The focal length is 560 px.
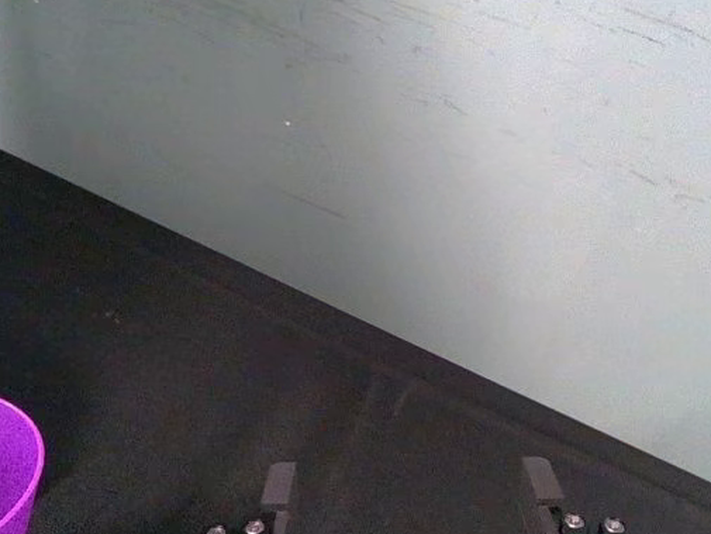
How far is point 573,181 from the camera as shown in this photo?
62.2 cm

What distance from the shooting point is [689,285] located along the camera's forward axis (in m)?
0.618

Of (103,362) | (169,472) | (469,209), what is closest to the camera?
(169,472)

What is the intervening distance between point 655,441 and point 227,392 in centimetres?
61.8

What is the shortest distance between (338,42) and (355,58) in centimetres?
2.7

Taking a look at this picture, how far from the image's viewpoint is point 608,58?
22.38 inches

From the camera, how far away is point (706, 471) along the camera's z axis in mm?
694

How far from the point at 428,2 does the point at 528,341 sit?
426 millimetres

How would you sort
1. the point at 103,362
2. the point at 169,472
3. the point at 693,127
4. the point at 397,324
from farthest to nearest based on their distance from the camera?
the point at 397,324 > the point at 693,127 > the point at 103,362 > the point at 169,472

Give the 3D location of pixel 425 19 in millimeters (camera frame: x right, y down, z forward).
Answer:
(79, -276, 617)

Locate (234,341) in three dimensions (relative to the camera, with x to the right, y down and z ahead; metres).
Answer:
(-0.078, 0.048, 0.361)

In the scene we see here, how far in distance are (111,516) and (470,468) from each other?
7.63 inches

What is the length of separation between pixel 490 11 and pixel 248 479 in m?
0.533

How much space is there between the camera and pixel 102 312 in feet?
1.151

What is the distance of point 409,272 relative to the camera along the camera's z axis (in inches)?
28.81

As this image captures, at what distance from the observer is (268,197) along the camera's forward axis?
0.764 meters

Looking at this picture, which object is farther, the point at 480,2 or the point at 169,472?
the point at 480,2

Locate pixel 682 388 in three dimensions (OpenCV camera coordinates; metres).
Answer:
(0.401, 0.149, 0.664)

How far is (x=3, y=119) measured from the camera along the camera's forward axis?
87.7 cm

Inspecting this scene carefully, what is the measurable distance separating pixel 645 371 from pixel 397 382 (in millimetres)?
449

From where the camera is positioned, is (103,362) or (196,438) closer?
(196,438)

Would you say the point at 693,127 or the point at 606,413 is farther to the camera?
the point at 606,413

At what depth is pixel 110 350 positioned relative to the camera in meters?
0.327
